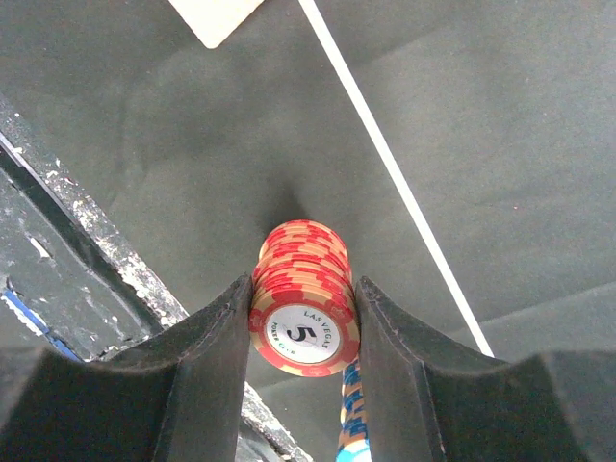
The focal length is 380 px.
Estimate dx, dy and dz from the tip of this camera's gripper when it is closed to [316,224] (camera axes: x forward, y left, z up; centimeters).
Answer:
(1.5, -0.5, 2.4)

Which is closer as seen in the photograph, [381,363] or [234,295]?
[381,363]

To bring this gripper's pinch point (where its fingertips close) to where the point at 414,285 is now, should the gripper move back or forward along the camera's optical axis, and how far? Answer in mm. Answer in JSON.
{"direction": "forward", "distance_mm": 26}

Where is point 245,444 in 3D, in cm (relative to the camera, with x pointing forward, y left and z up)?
(26.3, 4.4, -14.7)

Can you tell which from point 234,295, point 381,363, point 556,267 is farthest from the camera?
point 556,267

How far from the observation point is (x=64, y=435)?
0.128 ft

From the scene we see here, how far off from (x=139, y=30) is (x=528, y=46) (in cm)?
13.9

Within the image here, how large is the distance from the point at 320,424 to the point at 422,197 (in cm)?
15.9

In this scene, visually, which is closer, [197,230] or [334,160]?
[334,160]

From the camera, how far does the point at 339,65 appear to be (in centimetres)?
13.6

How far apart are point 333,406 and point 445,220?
5.22 inches

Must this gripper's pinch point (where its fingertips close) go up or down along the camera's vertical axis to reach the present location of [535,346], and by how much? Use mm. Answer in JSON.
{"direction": "down", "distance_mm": 34}

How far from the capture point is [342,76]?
0.138m

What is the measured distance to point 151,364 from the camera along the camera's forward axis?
6.5cm

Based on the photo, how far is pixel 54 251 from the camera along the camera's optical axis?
0.206 m

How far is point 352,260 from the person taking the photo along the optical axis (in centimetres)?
17.3

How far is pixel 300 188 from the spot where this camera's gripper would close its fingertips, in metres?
0.041

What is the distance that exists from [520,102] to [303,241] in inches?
3.66

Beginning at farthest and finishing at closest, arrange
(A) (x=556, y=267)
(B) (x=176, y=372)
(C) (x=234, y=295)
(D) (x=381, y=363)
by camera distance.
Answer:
(A) (x=556, y=267) > (C) (x=234, y=295) > (D) (x=381, y=363) > (B) (x=176, y=372)

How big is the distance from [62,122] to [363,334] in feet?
0.511

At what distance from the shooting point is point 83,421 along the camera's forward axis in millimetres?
42

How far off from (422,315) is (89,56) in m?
0.183

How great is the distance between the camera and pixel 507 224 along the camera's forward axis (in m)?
0.154

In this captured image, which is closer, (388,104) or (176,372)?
(176,372)

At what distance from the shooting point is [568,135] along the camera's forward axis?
135mm

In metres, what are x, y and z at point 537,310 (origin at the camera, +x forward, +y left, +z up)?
(0.171, -0.105, -0.034)

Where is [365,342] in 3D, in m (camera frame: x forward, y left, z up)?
(0.124, -0.019, -0.035)
